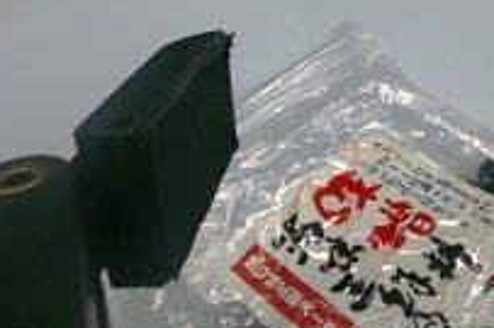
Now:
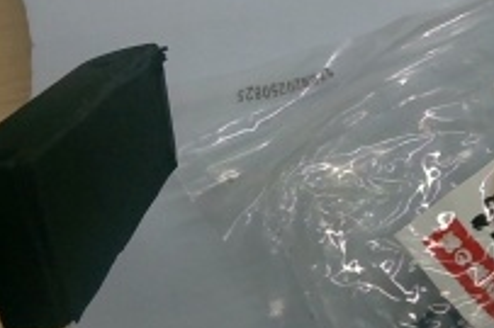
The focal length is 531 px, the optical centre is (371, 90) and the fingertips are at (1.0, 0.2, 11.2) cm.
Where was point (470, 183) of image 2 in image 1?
[271, 213]
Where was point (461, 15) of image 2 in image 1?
[283, 77]
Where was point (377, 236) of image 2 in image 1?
[194, 273]
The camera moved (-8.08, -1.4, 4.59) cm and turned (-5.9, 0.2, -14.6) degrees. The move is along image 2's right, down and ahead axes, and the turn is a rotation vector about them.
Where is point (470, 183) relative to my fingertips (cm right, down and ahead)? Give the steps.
Match in image 1: (271, 213)
Lens distortion: small
Corrected for the turn = (271, 213) rotated by (5.9, -0.2, 14.6) degrees = (250, 128)
Shift in x = 250 - 470 = -220 px
Pixels from centre = 250 - 371 = -121 px
Depth = (focal length * move right - pixels from centre * move ahead) / shift = (531 * (-8.08) - (-121) * 4.59) / (-220) = (-4290.48 - (-555.39)) / (-220) = -3735.09 / (-220) = 17.0 cm
Right of the camera = (x - centre x) * depth / focal length = (470 - 371) * 17.0 / 531 = 3.2 cm
Down from the camera = (y - centre y) * depth / focal length = (183 - 90) * 17.0 / 531 = 3.0 cm
Offset = (right, down, depth) - fingertips = (3.2, 3.0, 17.0) - (1.0, 0.2, 11.2) = (2.2, 2.8, 5.8) cm
Would the fingertips close on that exact spot? no
